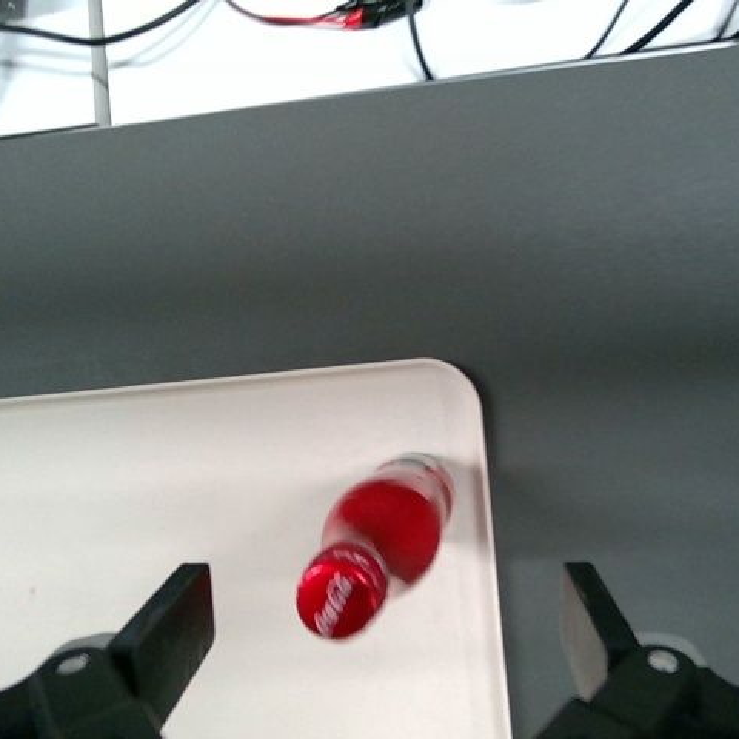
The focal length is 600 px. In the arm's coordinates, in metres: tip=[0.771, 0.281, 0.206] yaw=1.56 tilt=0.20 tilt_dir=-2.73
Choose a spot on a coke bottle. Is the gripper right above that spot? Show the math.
Coke bottle: pixel (382, 539)
Spot straight below the gripper: (416, 506)
Gap right in the image ≈ -0.010 m
Gap up in the image ≈ -0.007 m
Image right, in the arm's axes = (cos(yaw), sin(yaw)) = (cos(1.56), sin(1.56)) = (0.011, 1.000)
Image up, in the arm's axes = (-sin(yaw), cos(yaw)) = (-1.000, 0.011)
Move = gap right × image right + gap up × image up = -0.010 × (0.011, 1.000) + (-0.007) × (-1.000, 0.011) = (0.007, -0.010) m
New position = tip + move = (0.771, 0.281) + (0.007, -0.010) = (0.778, 0.271) m
Length of the move = √(0.007² + (-0.010)²) = 0.012 m
Lined up (within 0.02 m)? 0.012 < 0.02, so yes
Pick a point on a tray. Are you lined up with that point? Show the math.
Tray: pixel (105, 510)
Spot straight below the gripper: (416, 506)
Gap right in the image ≈ -0.216 m
Gap up in the image ≈ -0.021 m
Image right, in the arm's axes = (cos(yaw), sin(yaw)) = (cos(1.56), sin(1.56)) = (0.011, 1.000)
Image up, in the arm's axes = (-sin(yaw), cos(yaw)) = (-1.000, 0.011)
Move = gap right × image right + gap up × image up = -0.216 × (0.011, 1.000) + (-0.021) × (-1.000, 0.011) = (0.019, -0.216) m
New position = tip + move = (0.771, 0.281) + (0.019, -0.216) = (0.790, 0.065) m
Length of the move = √(0.019² + (-0.216)²) = 0.217 m
Lined up (within 0.02 m)? 0.217 ≥ 0.02, so no
